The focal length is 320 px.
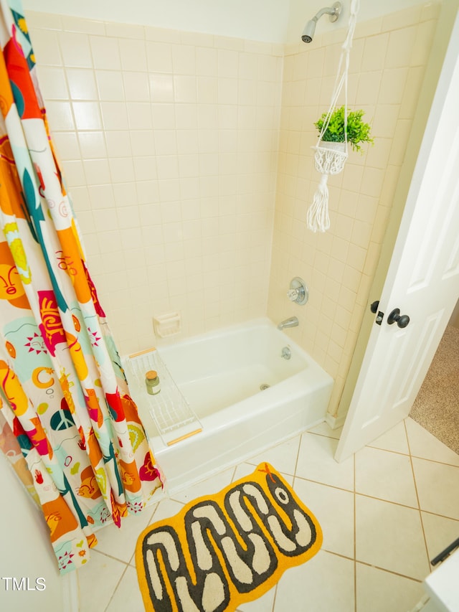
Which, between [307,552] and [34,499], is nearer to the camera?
[34,499]

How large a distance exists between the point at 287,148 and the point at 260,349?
4.17 feet

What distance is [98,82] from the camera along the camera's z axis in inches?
50.7

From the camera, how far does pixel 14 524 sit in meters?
0.89

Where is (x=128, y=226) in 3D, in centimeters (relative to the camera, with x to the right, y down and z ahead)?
(-51, -40, 160)

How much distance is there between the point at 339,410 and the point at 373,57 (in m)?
1.62

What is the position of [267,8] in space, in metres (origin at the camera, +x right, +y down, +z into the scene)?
(0.17, -1.37, 1.46)

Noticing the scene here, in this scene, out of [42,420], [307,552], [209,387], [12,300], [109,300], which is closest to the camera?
[12,300]

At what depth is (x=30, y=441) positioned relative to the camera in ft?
3.09

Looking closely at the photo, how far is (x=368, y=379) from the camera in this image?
1345 millimetres

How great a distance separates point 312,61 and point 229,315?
1426mm

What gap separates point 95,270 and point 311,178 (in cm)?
119

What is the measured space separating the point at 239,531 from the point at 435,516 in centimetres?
88

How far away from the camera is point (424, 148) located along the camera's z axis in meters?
0.91

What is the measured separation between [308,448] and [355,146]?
1450mm

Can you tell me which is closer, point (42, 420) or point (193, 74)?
point (42, 420)

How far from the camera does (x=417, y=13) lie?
1.01m

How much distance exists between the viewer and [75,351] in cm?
92

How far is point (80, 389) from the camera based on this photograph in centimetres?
102

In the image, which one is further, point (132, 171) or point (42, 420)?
point (132, 171)

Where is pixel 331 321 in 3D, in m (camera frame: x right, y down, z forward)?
(0.54, 0.08, 1.66)

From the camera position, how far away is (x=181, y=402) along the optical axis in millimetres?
1771

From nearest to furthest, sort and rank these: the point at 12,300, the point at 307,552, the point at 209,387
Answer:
1. the point at 12,300
2. the point at 307,552
3. the point at 209,387
